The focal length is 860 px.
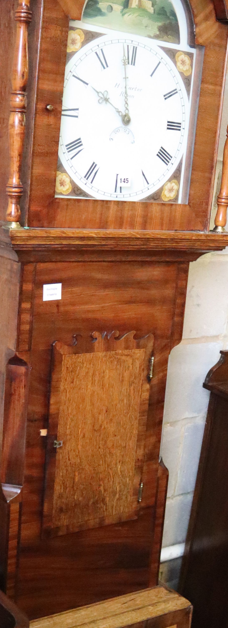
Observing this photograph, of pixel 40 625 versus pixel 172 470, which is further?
pixel 172 470

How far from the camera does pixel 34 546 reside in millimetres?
1422

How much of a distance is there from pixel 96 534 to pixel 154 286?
449mm

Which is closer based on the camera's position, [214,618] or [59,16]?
[59,16]

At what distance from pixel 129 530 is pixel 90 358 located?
14.4 inches

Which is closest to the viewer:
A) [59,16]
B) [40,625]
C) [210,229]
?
[59,16]

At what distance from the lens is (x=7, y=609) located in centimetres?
104

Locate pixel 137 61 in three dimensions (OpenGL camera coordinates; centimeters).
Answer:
(4, 38, -133)

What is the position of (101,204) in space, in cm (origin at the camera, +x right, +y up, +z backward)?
(-2, 17, -132)

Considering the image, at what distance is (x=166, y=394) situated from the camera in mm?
1893

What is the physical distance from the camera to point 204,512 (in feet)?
6.43

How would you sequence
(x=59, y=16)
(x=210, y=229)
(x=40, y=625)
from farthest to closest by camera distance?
(x=210, y=229) > (x=40, y=625) > (x=59, y=16)

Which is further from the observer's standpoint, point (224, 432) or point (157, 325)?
point (224, 432)

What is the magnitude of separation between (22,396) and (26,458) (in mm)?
103

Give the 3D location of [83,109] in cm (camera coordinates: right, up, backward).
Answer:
(-5, 30, -128)

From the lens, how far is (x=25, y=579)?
4.70ft

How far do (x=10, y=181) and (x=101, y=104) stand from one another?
20 centimetres

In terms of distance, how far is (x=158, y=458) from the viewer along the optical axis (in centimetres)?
157

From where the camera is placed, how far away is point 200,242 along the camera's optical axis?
1.46 meters

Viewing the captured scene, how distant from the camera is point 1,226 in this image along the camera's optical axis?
1233 mm

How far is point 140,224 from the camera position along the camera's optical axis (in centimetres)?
138

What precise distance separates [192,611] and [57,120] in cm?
107

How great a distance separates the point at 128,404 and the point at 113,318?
0.16 meters
